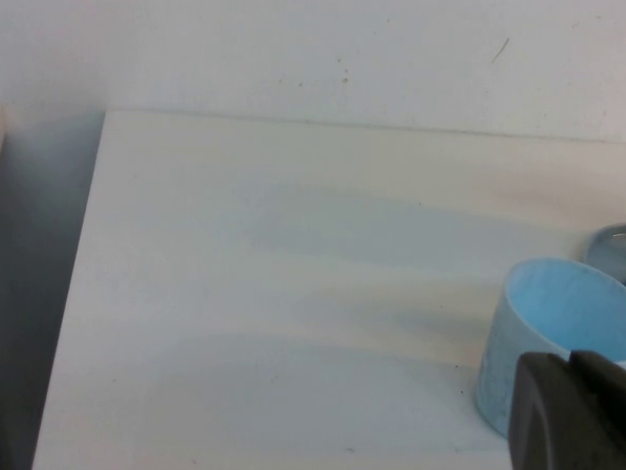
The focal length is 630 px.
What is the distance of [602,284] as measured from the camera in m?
0.347

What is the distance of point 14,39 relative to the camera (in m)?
0.512

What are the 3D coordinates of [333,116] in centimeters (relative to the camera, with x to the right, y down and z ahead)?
(2.0, -11.2, 60.0)

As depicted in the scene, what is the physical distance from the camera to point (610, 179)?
62.9 cm

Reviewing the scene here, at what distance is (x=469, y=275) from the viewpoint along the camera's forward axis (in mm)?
478

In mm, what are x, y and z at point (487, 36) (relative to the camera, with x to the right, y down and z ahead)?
(155, -177, 568)

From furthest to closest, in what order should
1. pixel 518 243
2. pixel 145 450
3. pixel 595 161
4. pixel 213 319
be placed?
1. pixel 595 161
2. pixel 518 243
3. pixel 213 319
4. pixel 145 450

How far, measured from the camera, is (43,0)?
0.496m

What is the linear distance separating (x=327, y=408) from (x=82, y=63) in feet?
1.175

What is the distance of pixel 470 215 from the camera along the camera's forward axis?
1.762 ft

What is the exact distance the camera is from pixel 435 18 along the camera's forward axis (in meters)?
0.550

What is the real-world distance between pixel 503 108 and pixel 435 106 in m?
0.070

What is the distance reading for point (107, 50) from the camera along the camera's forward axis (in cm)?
52.9

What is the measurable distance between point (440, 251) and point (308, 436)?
20.5cm

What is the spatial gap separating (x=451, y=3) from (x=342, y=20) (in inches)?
3.71

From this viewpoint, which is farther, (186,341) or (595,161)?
(595,161)

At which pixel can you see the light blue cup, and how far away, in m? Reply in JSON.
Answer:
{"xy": [557, 330], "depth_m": 0.359}

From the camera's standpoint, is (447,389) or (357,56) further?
(357,56)
